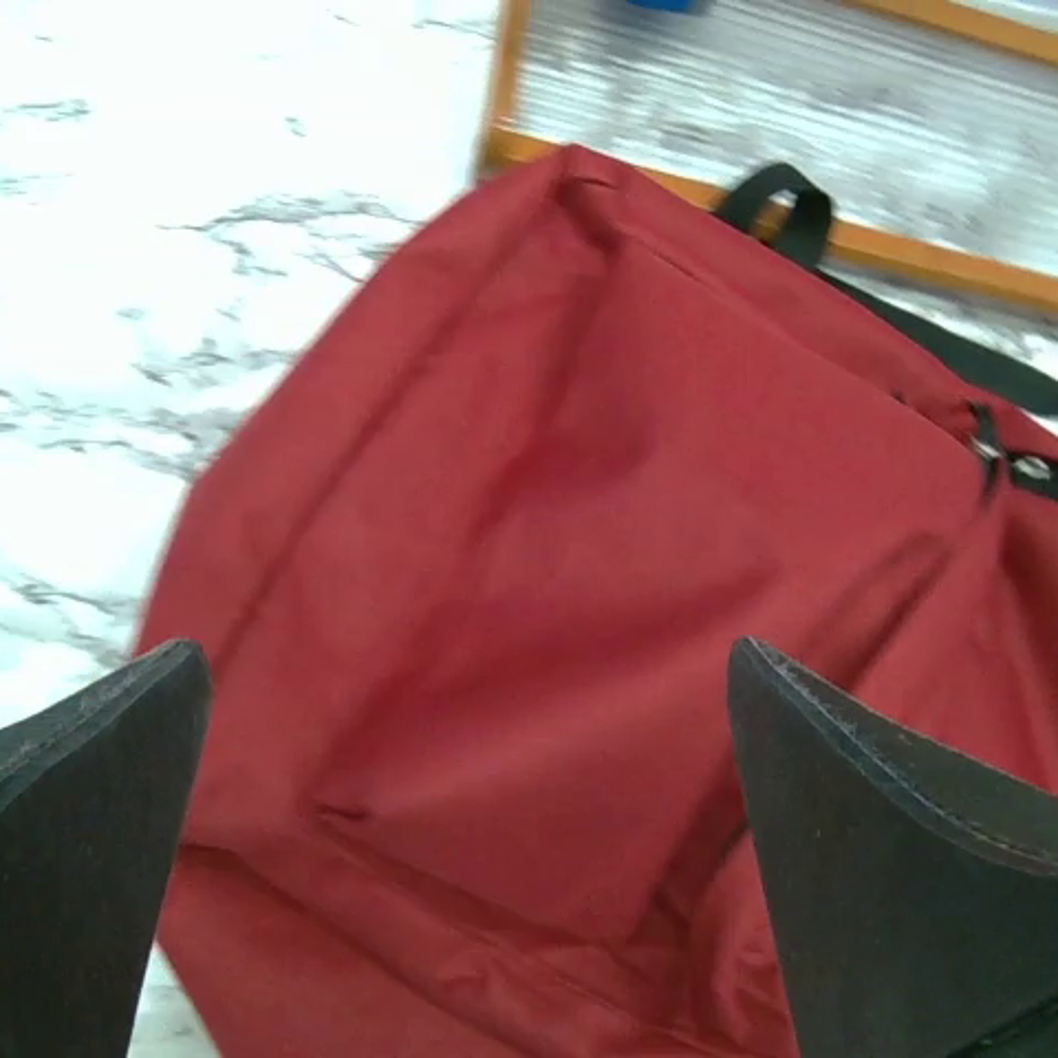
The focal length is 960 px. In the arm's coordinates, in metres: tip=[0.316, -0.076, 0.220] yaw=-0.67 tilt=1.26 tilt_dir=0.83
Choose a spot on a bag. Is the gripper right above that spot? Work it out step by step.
Bag: pixel (616, 452)
Spot straight below the gripper: (389, 763)
Offset right in the picture ≈ 0.066 m
Offset up in the picture ≈ 0.096 m
Picture right, in the arm's axes = (cos(yaw), sin(yaw)) = (cos(-0.67), sin(-0.67)) = (0.784, -0.621)
Picture up, in the arm's axes = (-sin(yaw), cos(yaw)) = (0.621, 0.784)
Move = offset right × picture right + offset up × picture up = 0.066 × (0.784, -0.621) + 0.096 × (0.621, 0.784) = (0.111, 0.034) m
New position = tip + move = (0.316, -0.076) + (0.111, 0.034) = (0.427, -0.042) m
Distance to move = √(0.111² + 0.034²) = 0.116 m
Lined up (within 0.02 m)? 0.116 ≥ 0.02, so no
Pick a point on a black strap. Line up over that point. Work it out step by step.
Black strap: pixel (999, 364)
Spot straight below the gripper: (389, 763)
Offset right in the picture ≈ 0.299 m
Offset up in the picture ≈ 0.213 m
Picture right, in the arm's axes = (cos(yaw), sin(yaw)) = (cos(-0.67), sin(-0.67)) = (0.784, -0.621)
Picture up, in the arm's axes = (-sin(yaw), cos(yaw)) = (0.621, 0.784)
Move = offset right × picture right + offset up × picture up = 0.299 × (0.784, -0.621) + 0.213 × (0.621, 0.784) = (0.367, -0.019) m
New position = tip + move = (0.316, -0.076) + (0.367, -0.019) = (0.683, -0.095) m
Distance to move = √(0.367² + (-0.019)²) = 0.367 m
Already lined up (within 0.02 m)? 0.367 ≥ 0.02, so no
